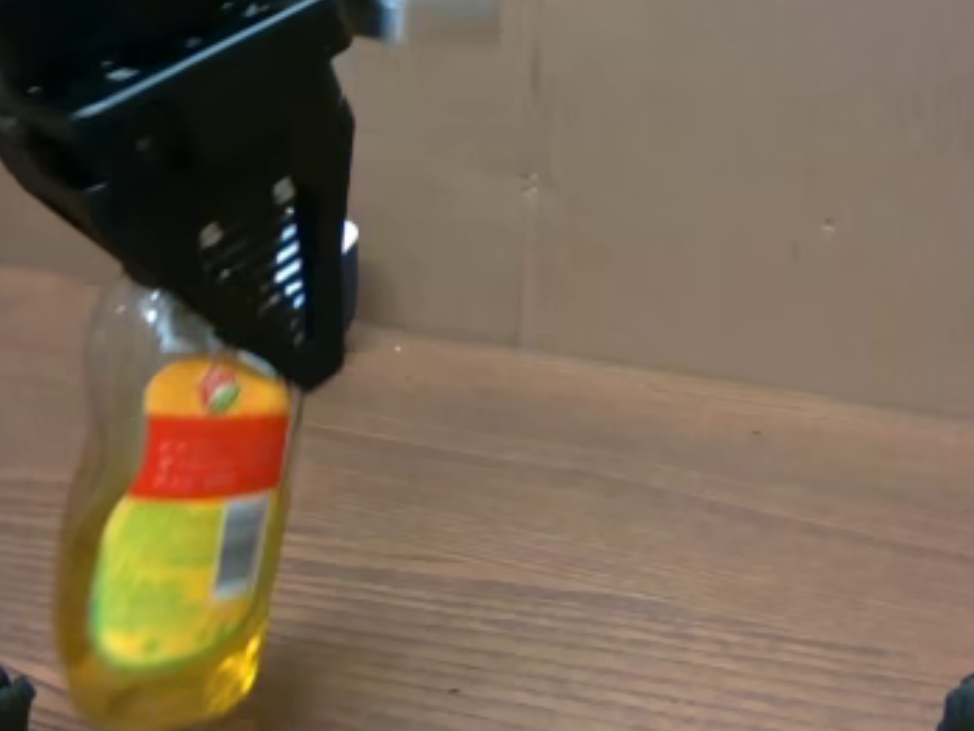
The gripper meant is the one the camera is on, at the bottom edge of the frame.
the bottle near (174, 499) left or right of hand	Left.
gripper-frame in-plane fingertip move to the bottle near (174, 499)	Left 0.091m / down 0.060m.
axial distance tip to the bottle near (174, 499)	0.138m.
